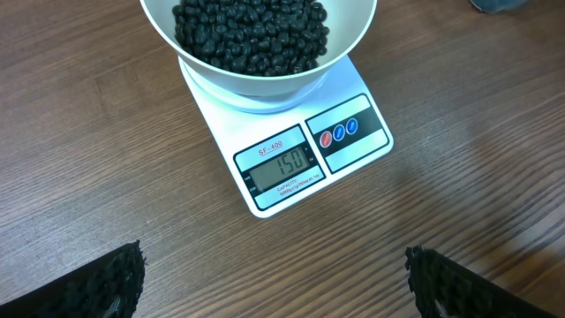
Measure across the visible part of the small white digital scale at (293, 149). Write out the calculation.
Real size ≈ 15.0 cm
Opposite edges: (216, 141), (357, 71)
Size in the image = √((357 - 216)² + (141 - 71)²) = 157 px
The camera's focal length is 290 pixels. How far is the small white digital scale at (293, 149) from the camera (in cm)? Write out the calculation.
Depth = focal length · real size / size in the image = 290 · 15.0 / 157 = 27.7 cm
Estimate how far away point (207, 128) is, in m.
0.273
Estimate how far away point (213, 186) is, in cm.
26.2
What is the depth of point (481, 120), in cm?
30.9
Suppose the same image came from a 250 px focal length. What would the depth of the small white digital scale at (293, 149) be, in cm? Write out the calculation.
Depth = focal length · real size / size in the image = 250 · 15.0 / 157 = 23.9 cm
